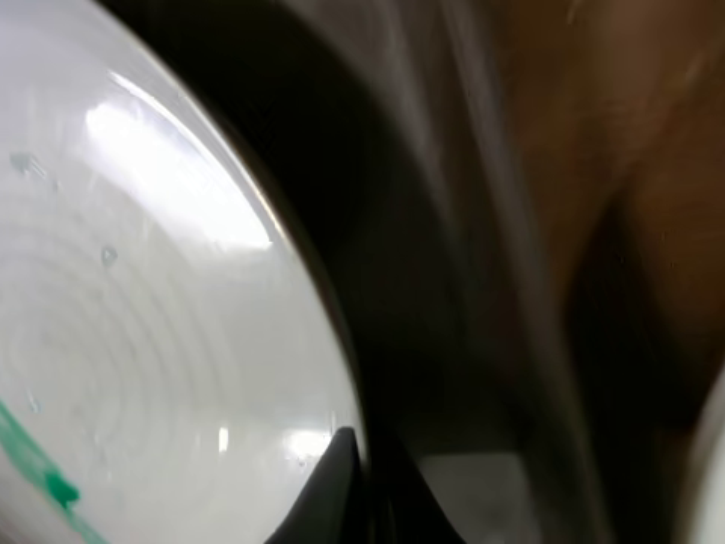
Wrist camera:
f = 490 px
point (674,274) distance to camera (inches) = 3
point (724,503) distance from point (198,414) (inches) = 4
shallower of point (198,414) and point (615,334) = point (615,334)
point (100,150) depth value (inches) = 4
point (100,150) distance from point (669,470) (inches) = 5
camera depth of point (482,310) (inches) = 3
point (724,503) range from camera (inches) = 3
